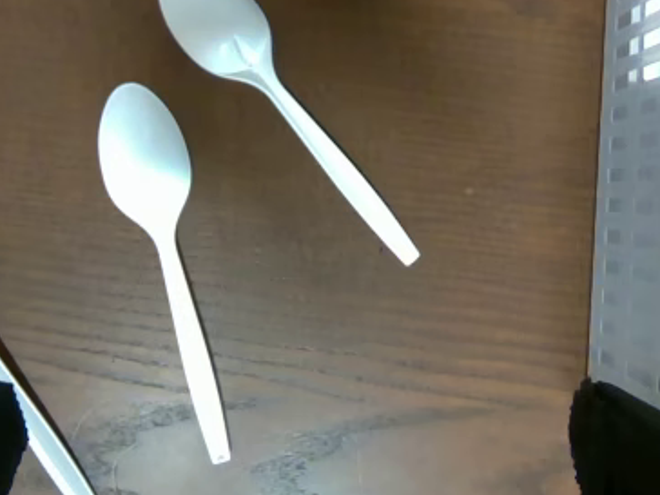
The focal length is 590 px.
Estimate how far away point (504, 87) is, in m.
0.267
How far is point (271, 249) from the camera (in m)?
0.259
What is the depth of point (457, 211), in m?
0.266
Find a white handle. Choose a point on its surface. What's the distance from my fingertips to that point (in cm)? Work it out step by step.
Where the fingertips would meet: at (283, 414), depth ~ 9.5 cm
White handle: at (185, 321), depth ~ 25.6 cm
Ahead = object depth - fingertip depth = 25.6 - 9.5 = 16.1 cm
Right of the fingertips ~ -4.4 cm
Down from the fingertips ~ 1.7 cm
Distance = sqrt(ahead**2 + right**2 + down**2) = sqrt(16.1**2 + (-4.4)**2 + 1.7**2) = 16.8 cm
